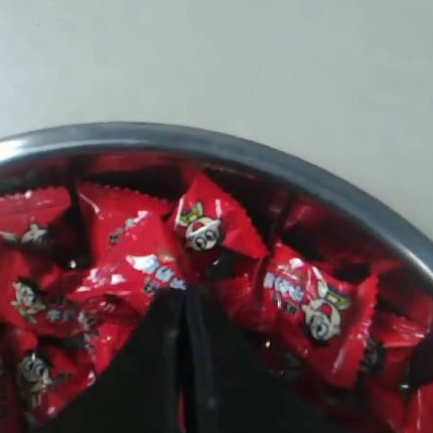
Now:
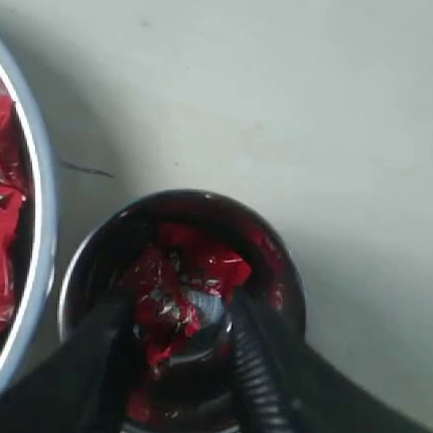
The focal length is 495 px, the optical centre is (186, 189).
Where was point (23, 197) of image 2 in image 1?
out of view
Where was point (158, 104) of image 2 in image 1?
out of view
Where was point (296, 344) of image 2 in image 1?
on the gripper
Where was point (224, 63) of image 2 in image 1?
out of view
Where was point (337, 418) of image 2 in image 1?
on the gripper
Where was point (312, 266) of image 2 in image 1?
out of view
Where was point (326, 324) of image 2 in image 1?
out of view
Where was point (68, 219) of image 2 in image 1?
out of view
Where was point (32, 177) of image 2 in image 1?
out of view
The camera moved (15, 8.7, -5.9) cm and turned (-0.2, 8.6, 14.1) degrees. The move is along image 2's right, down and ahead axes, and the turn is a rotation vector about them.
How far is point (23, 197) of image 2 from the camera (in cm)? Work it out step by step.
In image 1: out of view, so can't triangulate
Estimated depth ≈ 19.5 cm
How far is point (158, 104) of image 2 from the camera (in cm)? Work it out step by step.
In image 1: out of view, so can't triangulate
Estimated depth ≈ 22.5 cm
